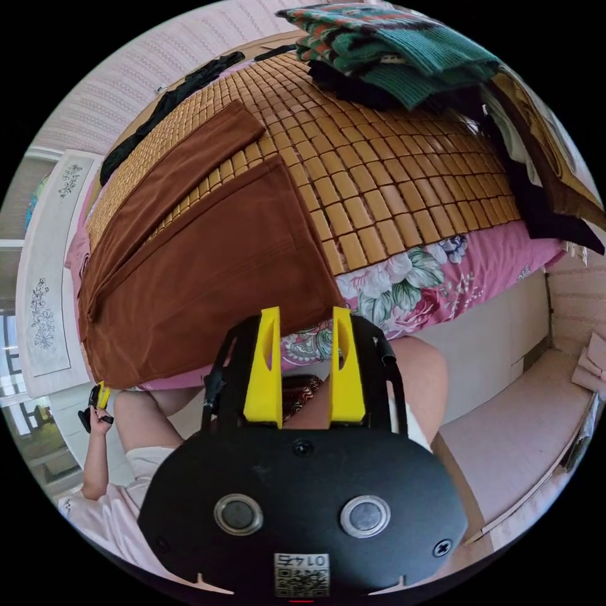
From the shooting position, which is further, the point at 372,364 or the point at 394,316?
the point at 394,316

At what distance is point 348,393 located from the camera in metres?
0.07

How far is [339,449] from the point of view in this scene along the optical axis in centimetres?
4.3

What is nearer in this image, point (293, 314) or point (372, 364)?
point (372, 364)

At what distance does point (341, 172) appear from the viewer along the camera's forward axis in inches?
6.01

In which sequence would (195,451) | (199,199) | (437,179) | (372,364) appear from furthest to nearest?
(199,199) > (437,179) > (372,364) > (195,451)

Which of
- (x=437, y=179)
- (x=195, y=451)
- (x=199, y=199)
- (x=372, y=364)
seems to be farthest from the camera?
(x=199, y=199)

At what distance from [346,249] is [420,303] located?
0.09m

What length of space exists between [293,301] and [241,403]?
4.49 inches

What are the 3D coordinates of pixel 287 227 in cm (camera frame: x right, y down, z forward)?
(-1.6, -8.0, 16.3)

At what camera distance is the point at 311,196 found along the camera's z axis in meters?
0.16

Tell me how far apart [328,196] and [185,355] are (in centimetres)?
26.0

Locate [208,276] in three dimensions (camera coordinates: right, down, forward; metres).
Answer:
(-0.110, -0.037, 0.186)

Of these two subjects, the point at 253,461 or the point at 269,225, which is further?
the point at 269,225

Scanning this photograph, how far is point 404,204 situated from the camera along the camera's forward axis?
14.1 cm

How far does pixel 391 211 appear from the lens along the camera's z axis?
0.475 ft

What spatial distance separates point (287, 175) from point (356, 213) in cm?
8.7

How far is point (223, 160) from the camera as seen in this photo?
0.589ft

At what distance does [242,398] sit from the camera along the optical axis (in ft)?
0.21

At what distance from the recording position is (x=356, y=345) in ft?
0.28

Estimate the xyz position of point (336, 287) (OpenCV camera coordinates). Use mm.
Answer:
(30, -20, 158)

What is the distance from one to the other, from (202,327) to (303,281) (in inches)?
5.32

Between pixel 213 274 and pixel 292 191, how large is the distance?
0.409ft
